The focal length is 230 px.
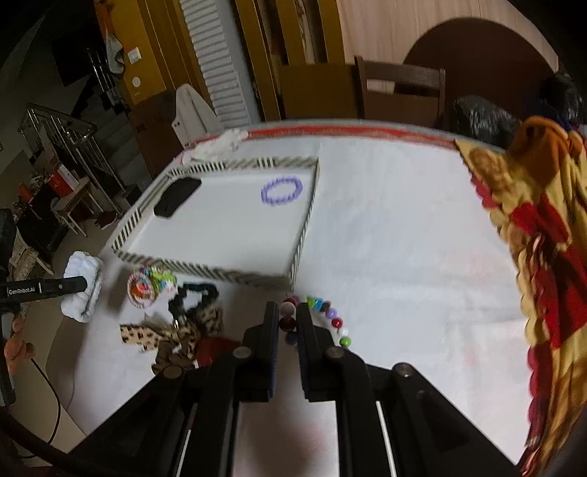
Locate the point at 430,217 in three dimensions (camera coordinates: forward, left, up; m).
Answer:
(0.284, -0.221, 0.051)

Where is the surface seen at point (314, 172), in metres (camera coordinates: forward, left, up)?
(0.366, -0.053, 0.134)

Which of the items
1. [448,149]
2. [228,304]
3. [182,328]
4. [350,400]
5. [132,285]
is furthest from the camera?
[448,149]

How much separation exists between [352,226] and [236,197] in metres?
0.200

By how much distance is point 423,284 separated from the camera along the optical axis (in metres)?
0.227

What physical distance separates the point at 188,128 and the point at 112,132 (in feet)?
7.973

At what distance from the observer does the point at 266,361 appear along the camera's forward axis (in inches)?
2.76

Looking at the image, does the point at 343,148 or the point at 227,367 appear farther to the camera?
the point at 343,148

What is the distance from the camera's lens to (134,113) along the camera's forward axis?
854 mm

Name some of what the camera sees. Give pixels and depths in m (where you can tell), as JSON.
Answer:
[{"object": "black scrunchie", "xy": [193, 295], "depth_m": 0.269}, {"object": "white tablecloth", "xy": [404, 239], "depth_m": 0.269}, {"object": "orange-red patterned cloth", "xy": [543, 235]}, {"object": "leopard-print bow", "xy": [172, 336], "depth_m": 0.220}, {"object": "multicoloured bead bracelet", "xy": [332, 319]}, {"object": "purple bead bracelet", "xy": [281, 190]}]

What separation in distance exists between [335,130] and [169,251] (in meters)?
0.460

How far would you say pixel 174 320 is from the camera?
0.245 m

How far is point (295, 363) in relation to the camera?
20.3 centimetres

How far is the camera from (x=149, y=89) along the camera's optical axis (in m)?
0.813

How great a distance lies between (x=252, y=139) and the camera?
0.528 meters

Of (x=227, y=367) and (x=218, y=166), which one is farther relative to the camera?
(x=218, y=166)

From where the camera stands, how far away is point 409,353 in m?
0.185

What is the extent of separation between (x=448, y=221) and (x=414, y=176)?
0.117 meters
